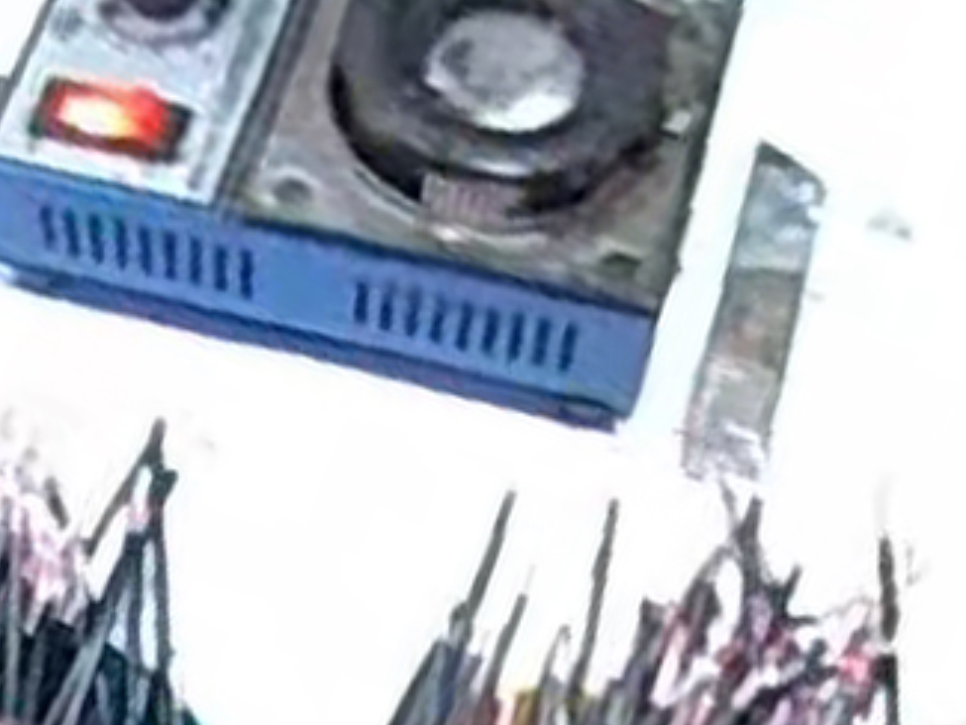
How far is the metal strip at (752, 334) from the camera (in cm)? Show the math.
Edges: (793, 157), (713, 477)
Actual span ≈ 7.4 cm
Span in pixels = √((793 - 713)² + (477 - 157)²) = 330 px
Focal length ≈ 2300 px
Distance from the camera = focal length × actual span / span in pixels = 2300 × 7.4 / 330 = 51.6 cm
